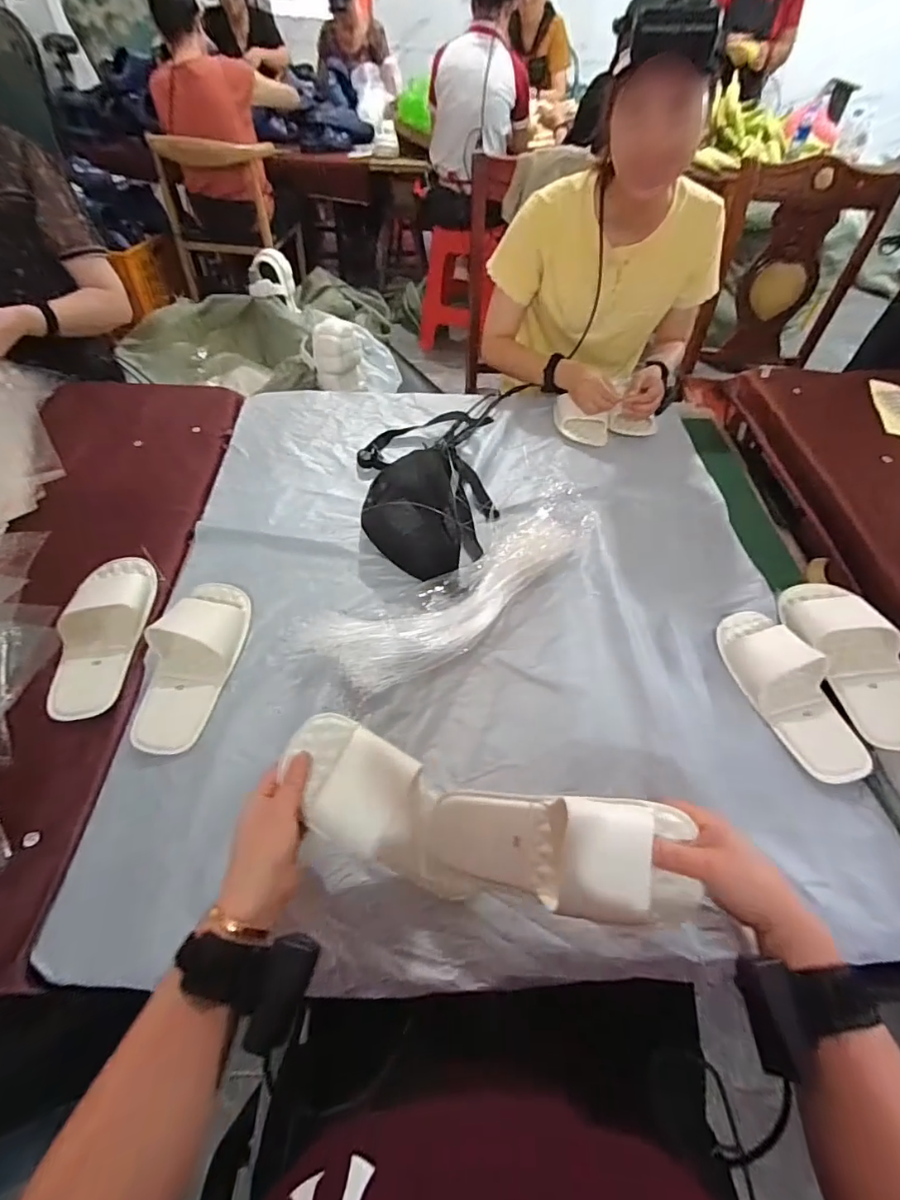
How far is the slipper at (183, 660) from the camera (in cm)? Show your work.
Edges: (225, 583), (140, 752)
Real size parallel to the image plane ~ 23.6 cm
Size in the image = sqrt((225 - 140)**2 + (752 - 583)**2) = 189 px
Focal length ~ 510 px
Distance from the camera = focal length * real size / size in the image = 510 * 23.6 / 189 = 63.7 cm
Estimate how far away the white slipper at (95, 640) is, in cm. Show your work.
Edges: (127, 557), (63, 722)
Real size parallel to the image plane ~ 22.9 cm
Size in the image = sqrt((127 - 63)**2 + (722 - 557)**2) = 177 px
Distance from the camera = focal length * real size / size in the image = 510 * 22.9 / 177 = 66.0 cm
